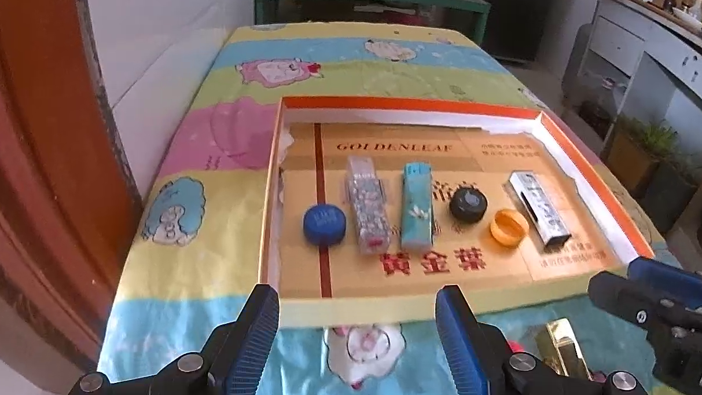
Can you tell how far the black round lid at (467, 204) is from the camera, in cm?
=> 26.8 cm
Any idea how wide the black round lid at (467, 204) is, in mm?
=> 31 mm
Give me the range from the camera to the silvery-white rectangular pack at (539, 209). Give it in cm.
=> 27.3 cm
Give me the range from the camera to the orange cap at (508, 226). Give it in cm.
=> 26.7 cm
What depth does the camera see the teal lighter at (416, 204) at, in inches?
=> 10.3 in
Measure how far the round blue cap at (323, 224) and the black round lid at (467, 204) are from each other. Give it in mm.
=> 112 mm
